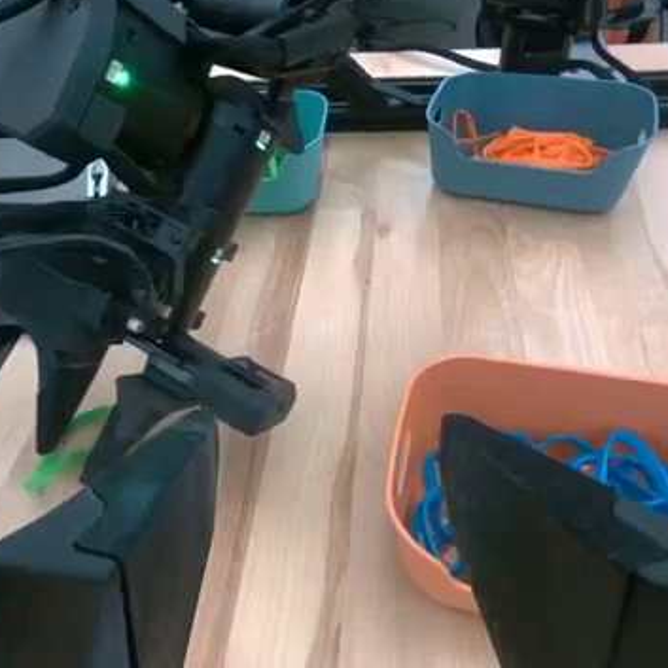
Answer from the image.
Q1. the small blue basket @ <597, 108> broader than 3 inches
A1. yes

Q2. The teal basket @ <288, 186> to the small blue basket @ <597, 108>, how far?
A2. Straight-line distance, the teal basket @ <288, 186> to the small blue basket @ <597, 108>: 9.6 inches.

